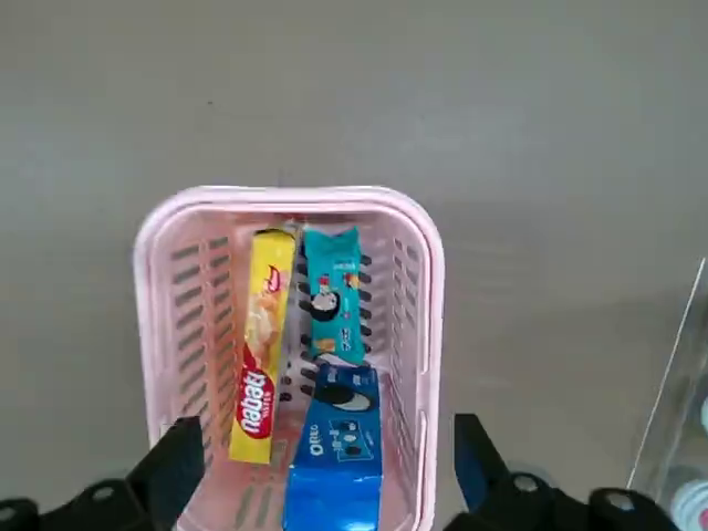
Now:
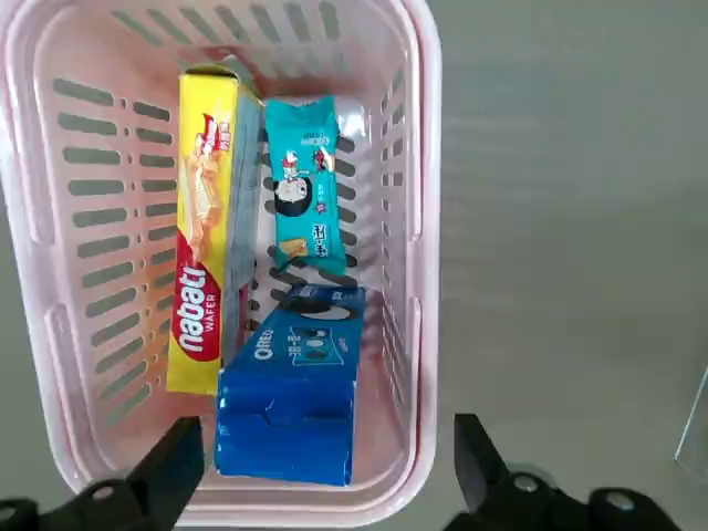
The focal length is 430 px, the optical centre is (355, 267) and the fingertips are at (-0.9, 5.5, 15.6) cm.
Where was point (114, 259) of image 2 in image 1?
[196, 365]
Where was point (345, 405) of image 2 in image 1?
[375, 492]
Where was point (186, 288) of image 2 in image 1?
[249, 386]
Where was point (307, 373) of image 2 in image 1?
[349, 469]
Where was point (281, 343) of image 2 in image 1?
[326, 438]
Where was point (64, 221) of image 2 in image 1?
[174, 350]
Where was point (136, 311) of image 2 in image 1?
[207, 399]
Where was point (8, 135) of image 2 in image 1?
[148, 300]
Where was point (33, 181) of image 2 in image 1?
[160, 329]
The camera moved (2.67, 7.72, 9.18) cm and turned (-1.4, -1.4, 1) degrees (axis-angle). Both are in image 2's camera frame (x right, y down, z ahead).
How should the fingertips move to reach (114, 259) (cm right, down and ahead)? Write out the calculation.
In image 1: (196, 365)
Lens distortion: small
Corrected for the turn = (196, 365) rotated by (1.4, 1.4, -1) degrees = (210, 356)
Parallax in y = 356 - 259 = 97 px
Pixels from centre = 356 - 267 = 89 px
Depth = (focal length * move down - pixels from centre * move ahead) / parallax = (430 * 7.72 - 89 * 9.18) / 97 = (3319.6 - 817.02) / 97 = 2502.58 / 97 = 25.8 cm
Right of the camera = (x - centre x) * depth / focal length = (114 - 355) * 25.8 / 430 = -14.5 cm
Down from the camera = (y - centre y) * depth / focal length = (259 - 267) * 25.8 / 430 = -0.5 cm
From the fingertips = (right, down, depth) - fingertips = (-14.5, -0.5, 25.8) - (-0.9, 5.5, 15.6) = (-13.6, -6.0, 10.2) cm
Between the fingers? no
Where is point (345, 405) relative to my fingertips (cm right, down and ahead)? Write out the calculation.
In image 1: (375, 492)
Lens distortion: small
Corrected for the turn = (375, 492) rotated by (1.4, 1.4, -1) degrees = (389, 479)
Parallax in y = 479 - 405 = 74 px
Pixels from centre = 479 - 267 = 212 px
Depth = (focal length * move down - pixels from centre * move ahead) / parallax = (430 * 7.72 - 212 * 9.18) / 74 = (3319.6 - 1946.16) / 74 = 1373.44 / 74 = 18.6 cm
Right of the camera = (x - centre x) * depth / focal length = (345 - 355) * 18.6 / 430 = -0.4 cm
Down from the camera = (y - centre y) * depth / focal length = (405 - 267) * 18.6 / 430 = 6.0 cm
From the fingertips = (right, down, depth) - fingertips = (-0.4, 6.0, 18.6) - (-0.9, 5.5, 15.6) = (0.5, 0.5, 3.0) cm
Between the fingers? no
